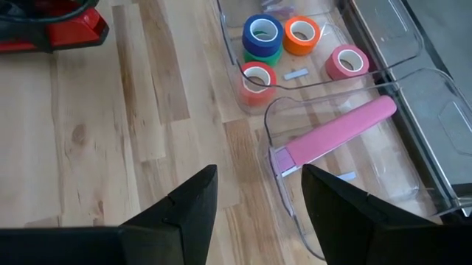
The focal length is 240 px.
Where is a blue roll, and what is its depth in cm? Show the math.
Position in the image: (262, 47)
Endpoints: (243, 32), (282, 38)
Apparent size = sqrt((282 - 243)**2 + (38 - 32)**2) = 39 px
Physical size ~ 5.9 cm
Depth = focal length * physical size / apparent size = 240 * 5.9 / 39 = 36.3 cm
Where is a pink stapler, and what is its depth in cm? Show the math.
Position in the image: (304, 150)
Endpoints: (327, 123), (339, 145)
Apparent size = sqrt((339 - 327)**2 + (145 - 123)**2) = 25 px
Physical size ~ 3.1 cm
Depth = focal length * physical size / apparent size = 240 * 3.1 / 25 = 29.8 cm
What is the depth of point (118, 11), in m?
0.402
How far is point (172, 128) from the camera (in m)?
0.348
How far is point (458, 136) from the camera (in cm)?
30.1
